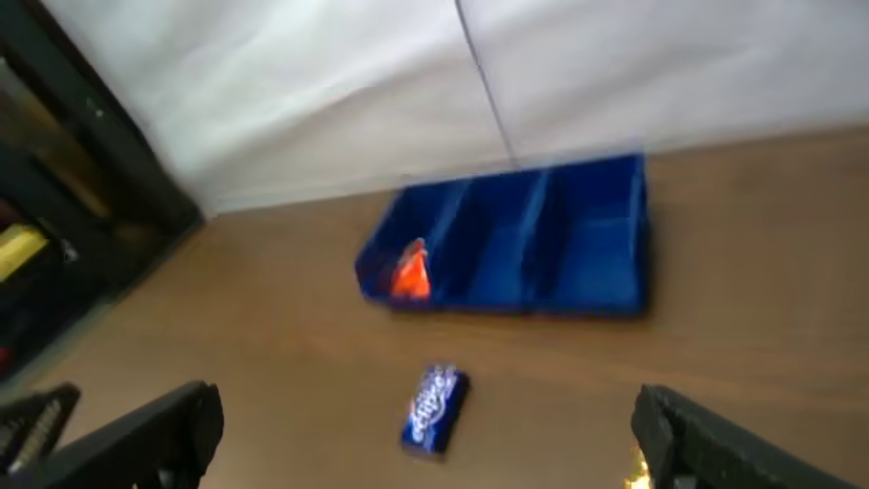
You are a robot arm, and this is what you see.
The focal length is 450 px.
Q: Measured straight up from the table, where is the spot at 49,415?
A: Its height is 18.2 cm.
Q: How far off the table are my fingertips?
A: I'd estimate 26.6 cm.
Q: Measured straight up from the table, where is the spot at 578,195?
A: Its height is 4.6 cm.
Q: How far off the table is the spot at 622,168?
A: It's 7.4 cm up.
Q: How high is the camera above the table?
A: It's 34.5 cm up.
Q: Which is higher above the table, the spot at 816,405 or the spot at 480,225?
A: It's the spot at 480,225.
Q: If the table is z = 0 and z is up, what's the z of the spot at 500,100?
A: It's 11.9 cm up.
